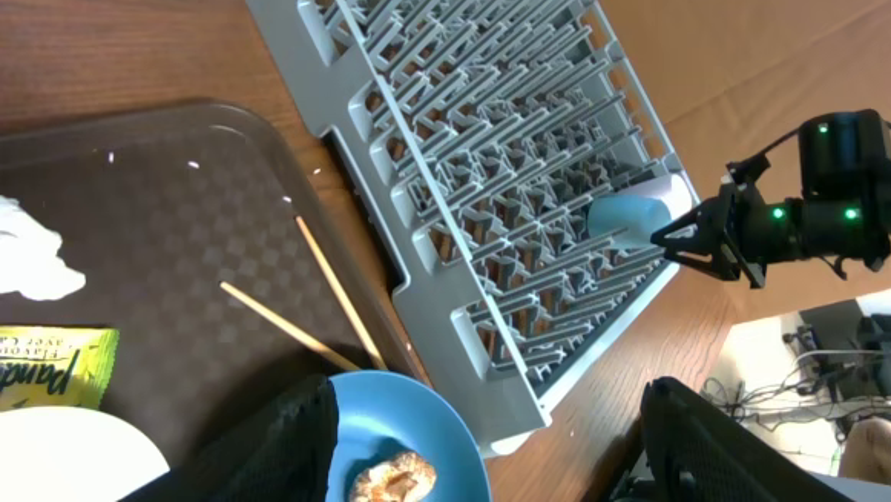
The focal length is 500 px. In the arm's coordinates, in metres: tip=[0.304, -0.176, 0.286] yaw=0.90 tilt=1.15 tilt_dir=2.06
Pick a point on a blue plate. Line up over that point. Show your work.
Blue plate: at (396, 418)
Where the gripper would land: (151, 476)
Offset right in the image ≈ 0.144 m
Offset up in the image ≈ 0.047 m
Image right, in the arm's axes = (cos(yaw), sin(yaw)) = (cos(0.90), sin(0.90)) = (0.622, 0.783)
Image up, in the arm's axes = (-sin(yaw), cos(yaw)) = (-0.783, 0.622)
Move = offset right · image right + offset up · image up = 0.144 · (0.622, 0.783) + 0.047 · (-0.783, 0.622) = (0.053, 0.142) m
New position = tip + move = (0.304, -0.176) + (0.053, 0.142) = (0.357, -0.034) m
Length of the move = √(0.053² + 0.142²) = 0.152 m
Already lined up (within 0.02 m)? 0.152 ≥ 0.02, so no
